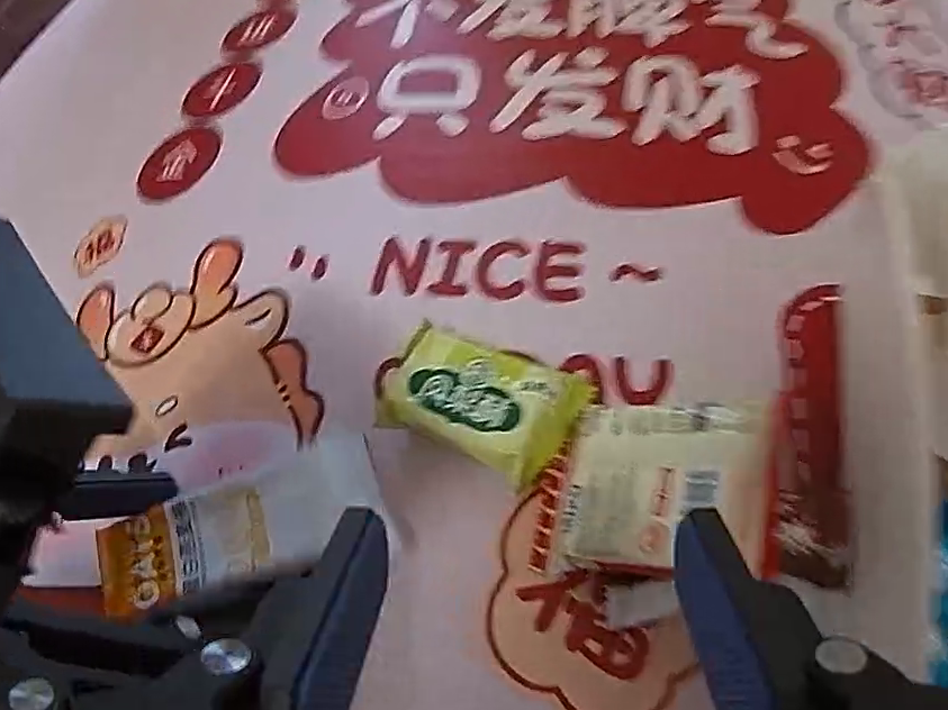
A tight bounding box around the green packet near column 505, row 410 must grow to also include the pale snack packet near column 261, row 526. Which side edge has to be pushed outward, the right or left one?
left
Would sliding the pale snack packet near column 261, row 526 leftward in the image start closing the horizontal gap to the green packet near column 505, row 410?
no
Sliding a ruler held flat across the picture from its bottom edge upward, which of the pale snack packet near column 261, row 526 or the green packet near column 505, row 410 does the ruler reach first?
the pale snack packet
